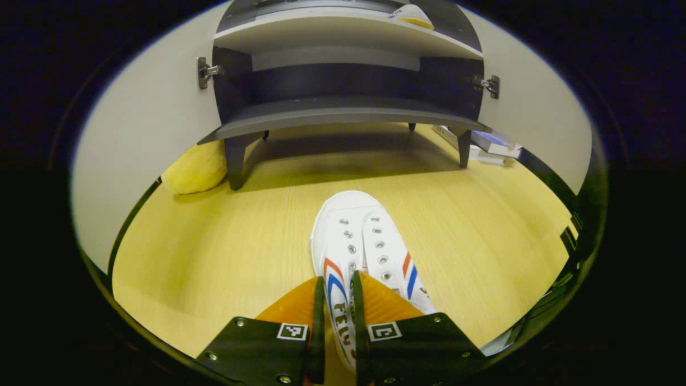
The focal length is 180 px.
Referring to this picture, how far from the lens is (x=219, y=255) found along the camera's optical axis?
0.178 meters

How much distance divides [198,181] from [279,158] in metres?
0.178

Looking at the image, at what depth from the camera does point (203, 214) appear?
0.229m

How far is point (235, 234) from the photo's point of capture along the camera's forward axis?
0.679 ft

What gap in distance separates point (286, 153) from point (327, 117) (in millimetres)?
197

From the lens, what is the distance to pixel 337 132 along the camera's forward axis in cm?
46.9

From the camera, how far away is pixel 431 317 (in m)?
0.062

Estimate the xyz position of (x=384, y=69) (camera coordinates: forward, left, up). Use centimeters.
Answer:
(38.3, -12.2, 39.6)

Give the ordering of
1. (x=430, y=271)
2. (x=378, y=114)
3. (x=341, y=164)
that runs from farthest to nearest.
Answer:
(x=341, y=164)
(x=378, y=114)
(x=430, y=271)

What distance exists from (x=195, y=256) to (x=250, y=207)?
0.414ft

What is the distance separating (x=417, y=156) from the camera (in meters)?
0.369

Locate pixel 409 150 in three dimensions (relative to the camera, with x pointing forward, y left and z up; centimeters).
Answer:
(39.0, -15.8, 11.3)

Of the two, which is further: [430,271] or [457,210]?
[457,210]

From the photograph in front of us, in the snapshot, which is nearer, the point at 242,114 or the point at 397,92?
the point at 242,114

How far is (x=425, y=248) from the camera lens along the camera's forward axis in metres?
0.191

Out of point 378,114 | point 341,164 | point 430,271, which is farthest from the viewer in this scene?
point 341,164

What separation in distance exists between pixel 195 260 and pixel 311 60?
54.2 centimetres

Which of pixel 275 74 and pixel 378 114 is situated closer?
pixel 378 114

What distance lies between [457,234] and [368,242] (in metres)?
0.141

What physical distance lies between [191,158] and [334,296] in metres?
0.302

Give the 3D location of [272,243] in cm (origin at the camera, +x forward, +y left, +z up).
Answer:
(20.1, 8.7, -7.1)

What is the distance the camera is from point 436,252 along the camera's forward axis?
18.5cm

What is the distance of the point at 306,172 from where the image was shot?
0.317 m
